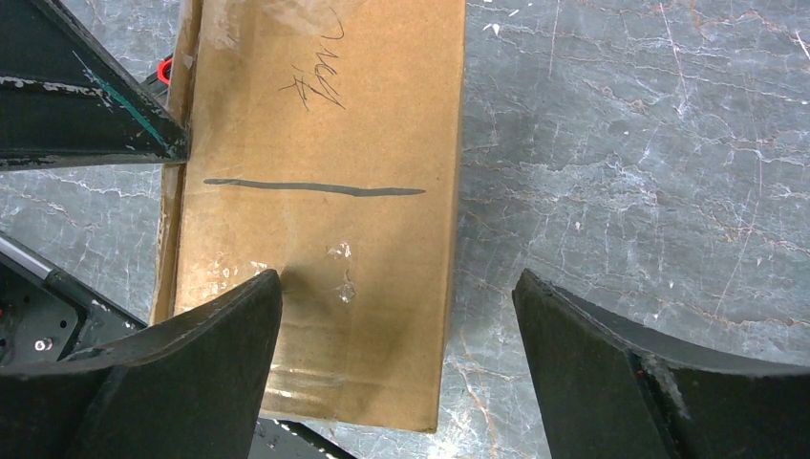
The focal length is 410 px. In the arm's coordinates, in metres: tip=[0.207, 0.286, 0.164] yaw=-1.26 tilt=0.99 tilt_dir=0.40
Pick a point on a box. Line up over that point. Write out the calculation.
Box: pixel (316, 93)
Going straight down, the gripper lands at: (398, 277)
Offset right in the image ≈ -0.030 m
Offset up in the image ≈ 0.069 m
Image right, in the arm's axes = (cos(yaw), sin(yaw)) = (cos(-1.26), sin(-1.26)) = (0.306, -0.952)
Image up, in the arm's axes = (-sin(yaw), cos(yaw)) = (0.952, 0.306)
Move = offset right × image right + offset up × image up = -0.030 × (0.306, -0.952) + 0.069 × (0.952, 0.306) = (0.057, 0.050) m
Goal = tip + move = (0.207, 0.286) + (0.057, 0.050) = (0.264, 0.336) m
Length of the move = √(0.057² + 0.050²) = 0.076 m
Already lined up (within 0.02 m)? 0.076 ≥ 0.02, so no
